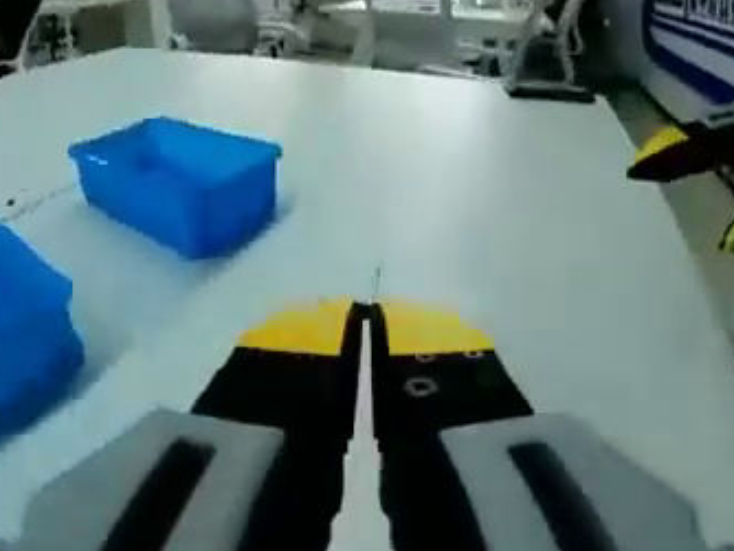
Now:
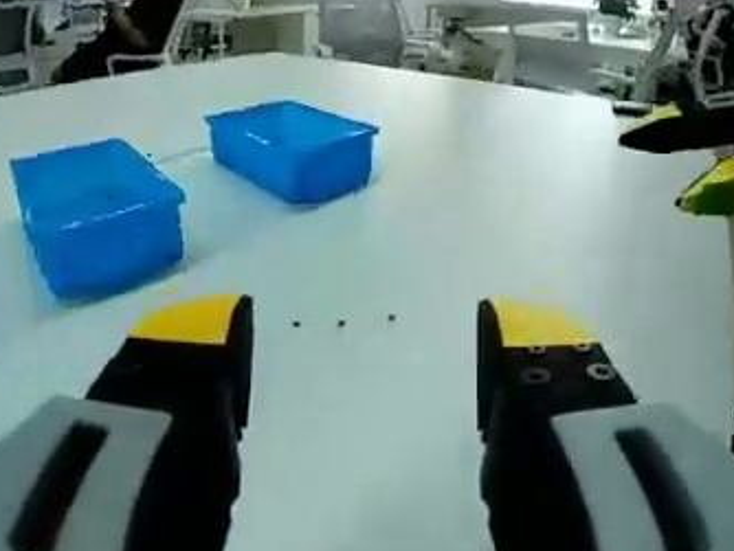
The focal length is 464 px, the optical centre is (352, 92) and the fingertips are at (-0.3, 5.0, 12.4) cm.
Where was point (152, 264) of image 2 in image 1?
[52, 377]
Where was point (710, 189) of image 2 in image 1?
out of view
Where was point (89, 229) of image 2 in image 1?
out of view
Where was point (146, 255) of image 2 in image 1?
[41, 368]
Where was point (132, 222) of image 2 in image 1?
[17, 335]
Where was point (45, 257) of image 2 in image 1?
out of view
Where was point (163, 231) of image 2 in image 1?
[55, 340]
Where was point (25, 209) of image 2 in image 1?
out of view
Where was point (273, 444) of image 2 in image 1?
out of view
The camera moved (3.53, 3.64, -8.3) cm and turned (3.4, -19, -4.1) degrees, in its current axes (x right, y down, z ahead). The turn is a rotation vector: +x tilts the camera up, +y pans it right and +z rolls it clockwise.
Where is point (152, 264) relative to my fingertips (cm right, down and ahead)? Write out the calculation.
In image 1: (52, 377)
Lens distortion: too large to triangulate
Depth by eye ~ 29.5 cm
Right of the camera ~ -14.3 cm
Down from the camera ~ 12.4 cm
Offset = (right, down, depth) - fingertips = (-14.3, 12.4, 29.5) - (-0.3, 5.0, 12.4) = (-14.0, 7.4, 17.1) cm
If I closed now, would that point be between the fingertips? no
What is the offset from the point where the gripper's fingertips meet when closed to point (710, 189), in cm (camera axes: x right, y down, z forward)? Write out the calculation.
In image 1: out of view, so can't triangulate
Depth by eye ~ 17.2 cm
Right of the camera ~ 17.5 cm
Down from the camera ~ 4.7 cm
Offset = (right, down, depth) - fingertips = (17.5, 4.7, 17.2) - (-0.3, 5.0, 12.4) = (17.8, -0.3, 4.8) cm
If I closed now, would that point be between the fingertips? no
